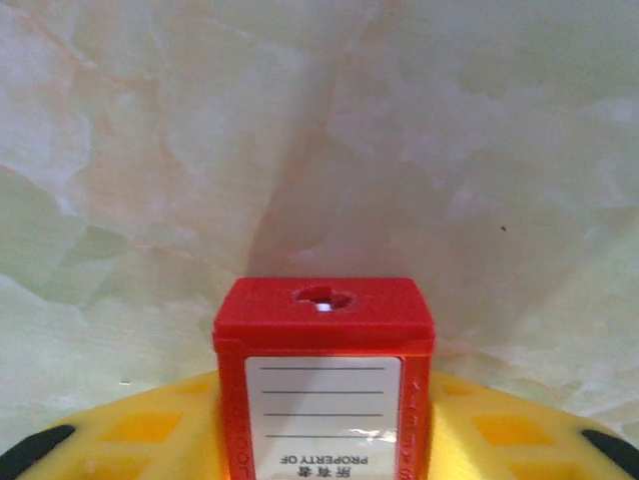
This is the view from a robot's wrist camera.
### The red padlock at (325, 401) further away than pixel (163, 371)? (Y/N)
N.

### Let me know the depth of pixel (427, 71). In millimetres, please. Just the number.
71

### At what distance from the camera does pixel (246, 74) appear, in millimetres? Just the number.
72

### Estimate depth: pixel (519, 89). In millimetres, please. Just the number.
72

